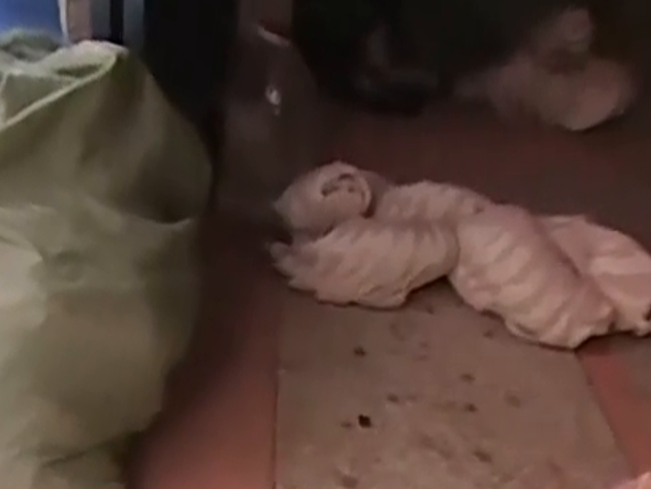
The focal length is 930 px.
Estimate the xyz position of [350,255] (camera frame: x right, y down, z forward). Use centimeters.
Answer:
(4.8, 2.2, 179.4)

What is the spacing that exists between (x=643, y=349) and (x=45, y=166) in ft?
3.972

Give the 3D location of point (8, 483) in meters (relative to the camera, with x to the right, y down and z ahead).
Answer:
(-0.375, 0.284, 1.066)

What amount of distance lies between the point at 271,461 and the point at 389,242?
20.54 inches

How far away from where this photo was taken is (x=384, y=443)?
1.399 m

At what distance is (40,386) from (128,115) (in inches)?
14.44

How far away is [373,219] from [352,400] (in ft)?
1.667

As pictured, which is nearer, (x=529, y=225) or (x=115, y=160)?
(x=115, y=160)

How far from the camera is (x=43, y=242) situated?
1.106m

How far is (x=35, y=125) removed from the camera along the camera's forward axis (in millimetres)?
1157

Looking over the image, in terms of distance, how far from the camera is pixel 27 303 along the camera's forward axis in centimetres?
109.1

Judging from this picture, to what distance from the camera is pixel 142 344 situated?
1.199 meters

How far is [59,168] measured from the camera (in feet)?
3.958

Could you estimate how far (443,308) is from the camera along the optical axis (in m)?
1.794

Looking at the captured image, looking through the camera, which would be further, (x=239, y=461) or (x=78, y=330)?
(x=239, y=461)

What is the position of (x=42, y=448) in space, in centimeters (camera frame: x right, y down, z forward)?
(-33.7, 24.3, 107.6)

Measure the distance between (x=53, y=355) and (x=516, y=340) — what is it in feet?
2.999

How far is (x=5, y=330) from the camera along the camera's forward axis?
108.9cm

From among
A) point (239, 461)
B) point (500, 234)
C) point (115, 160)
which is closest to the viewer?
point (115, 160)

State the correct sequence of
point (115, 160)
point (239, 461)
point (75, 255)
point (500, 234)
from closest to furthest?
1. point (75, 255)
2. point (115, 160)
3. point (239, 461)
4. point (500, 234)

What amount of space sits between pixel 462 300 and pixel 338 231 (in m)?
0.275

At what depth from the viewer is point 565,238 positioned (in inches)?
74.90
